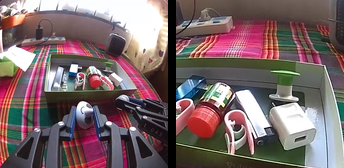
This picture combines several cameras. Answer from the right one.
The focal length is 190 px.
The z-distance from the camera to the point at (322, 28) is 20.2 in.
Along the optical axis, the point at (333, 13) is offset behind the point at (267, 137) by 7.1 in.
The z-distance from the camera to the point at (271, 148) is 6.8 in.
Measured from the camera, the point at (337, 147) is 5.8 in away.
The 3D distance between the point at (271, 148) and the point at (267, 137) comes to 0.4 in.
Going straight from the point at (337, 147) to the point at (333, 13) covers 11.6 in.
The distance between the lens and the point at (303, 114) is 7.2 in.
